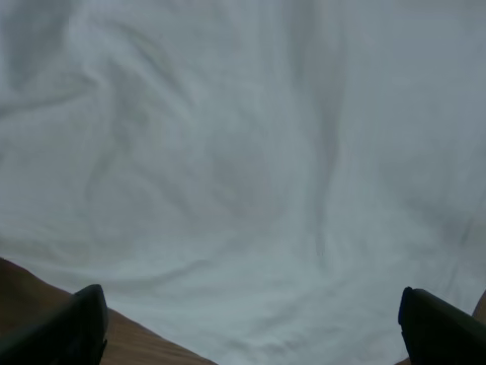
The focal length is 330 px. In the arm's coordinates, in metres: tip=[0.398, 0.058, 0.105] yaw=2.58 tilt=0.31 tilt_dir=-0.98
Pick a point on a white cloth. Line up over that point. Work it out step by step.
White cloth: pixel (257, 161)
Going straight down, the gripper lands at: (313, 184)
Offset right in the picture ≈ -0.035 m
Offset up in the picture ≈ 0.011 m
Picture right, in the arm's axes = (cos(yaw), sin(yaw)) = (cos(2.58), sin(2.58)) = (-0.846, 0.533)
Picture up, in the arm's axes = (-sin(yaw), cos(yaw)) = (-0.533, -0.846)
Move = offset right × picture right + offset up × picture up = -0.035 × (-0.846, 0.533) + 0.011 × (-0.533, -0.846) = (0.024, -0.028) m
Target = tip + move = (0.398, 0.058) + (0.024, -0.028) = (0.422, 0.030) m
Length of the move = √(0.024² + (-0.028)²) = 0.037 m
Already lined up (within 0.02 m)? 0.037 ≥ 0.02, so no
